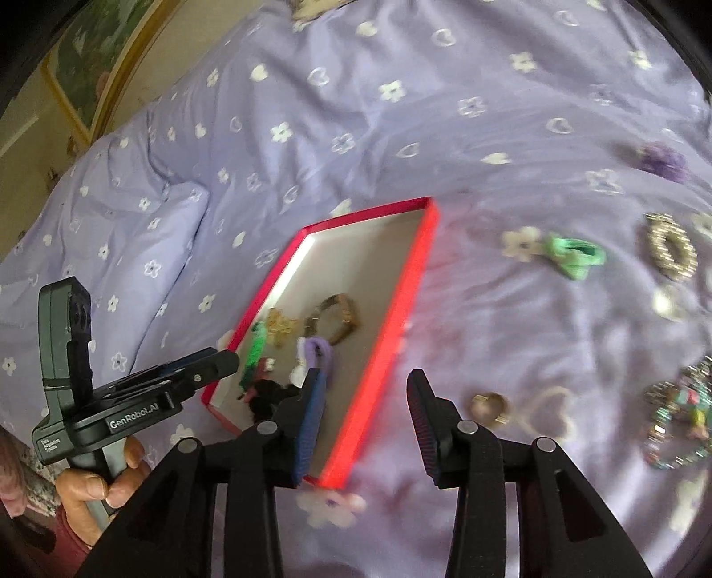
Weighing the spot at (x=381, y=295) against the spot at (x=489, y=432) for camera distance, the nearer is the spot at (x=489, y=432).
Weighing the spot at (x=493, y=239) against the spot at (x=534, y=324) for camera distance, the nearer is the spot at (x=534, y=324).
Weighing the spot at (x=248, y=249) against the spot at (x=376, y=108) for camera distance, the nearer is the spot at (x=376, y=108).
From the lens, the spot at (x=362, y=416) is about 7 inches away.
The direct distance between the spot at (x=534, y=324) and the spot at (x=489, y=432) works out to 5 inches.
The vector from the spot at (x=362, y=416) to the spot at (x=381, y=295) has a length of 5 inches.
